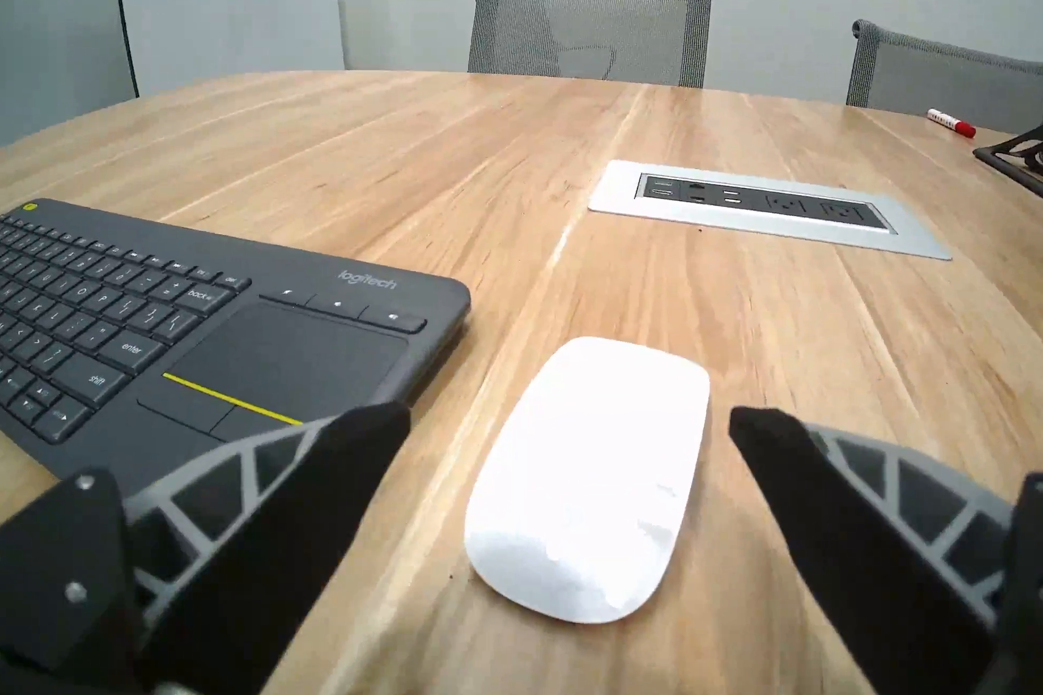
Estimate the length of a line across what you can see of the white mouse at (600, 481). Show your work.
Actual size ≈ 5.7 cm
Edges: (491, 448), (685, 507)
Size in the image = sqrt((685 - 491)^2 + (507 - 448)^2) = 203 px
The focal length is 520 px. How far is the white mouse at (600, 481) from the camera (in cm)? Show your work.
Distance = focal length * actual size / size in the image = 520 * 5.7 / 203 = 14.6 cm
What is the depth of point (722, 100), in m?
0.787
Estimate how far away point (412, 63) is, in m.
2.766
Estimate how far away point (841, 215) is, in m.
0.368
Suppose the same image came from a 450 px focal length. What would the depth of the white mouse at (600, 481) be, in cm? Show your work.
Distance = focal length * actual size / size in the image = 450 * 5.7 / 203 = 12.6 cm
